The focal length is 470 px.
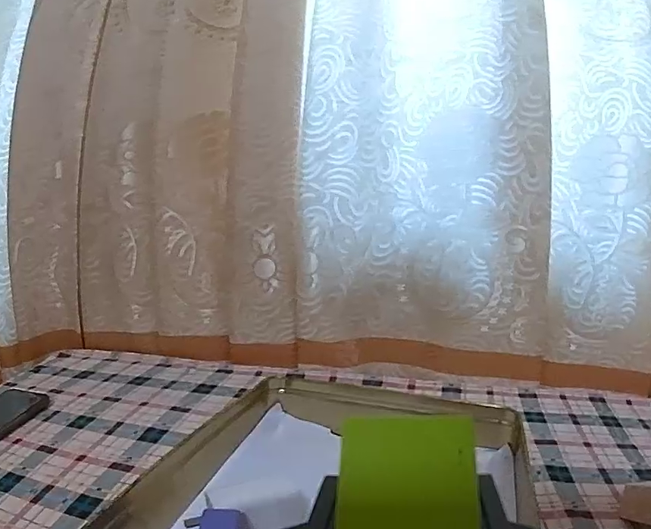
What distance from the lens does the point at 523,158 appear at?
43.2cm

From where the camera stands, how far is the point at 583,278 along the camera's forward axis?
17.68 inches

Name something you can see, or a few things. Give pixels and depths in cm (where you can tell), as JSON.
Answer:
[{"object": "green block", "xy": [409, 499], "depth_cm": 8.6}, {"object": "long patterned lace curtain", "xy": [345, 158]}, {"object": "tin", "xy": [133, 499], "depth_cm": 19.7}]

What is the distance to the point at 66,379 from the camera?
0.47m

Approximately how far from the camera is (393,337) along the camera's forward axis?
1.715 feet

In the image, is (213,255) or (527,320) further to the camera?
(213,255)

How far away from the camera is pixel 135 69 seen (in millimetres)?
504

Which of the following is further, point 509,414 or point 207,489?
point 509,414

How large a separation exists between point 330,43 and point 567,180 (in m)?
0.29

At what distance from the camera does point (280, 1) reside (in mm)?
455

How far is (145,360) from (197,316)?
86mm

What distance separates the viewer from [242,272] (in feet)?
1.71

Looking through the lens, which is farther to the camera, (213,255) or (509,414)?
(213,255)

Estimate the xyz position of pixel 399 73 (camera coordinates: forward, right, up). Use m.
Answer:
(0.490, 0.074, 0.219)

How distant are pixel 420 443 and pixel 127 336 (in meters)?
0.55

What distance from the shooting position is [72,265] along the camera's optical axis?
560 millimetres

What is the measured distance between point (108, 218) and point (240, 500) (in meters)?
0.44

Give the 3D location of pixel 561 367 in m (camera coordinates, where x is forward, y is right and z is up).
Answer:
(0.473, 0.269, -0.112)
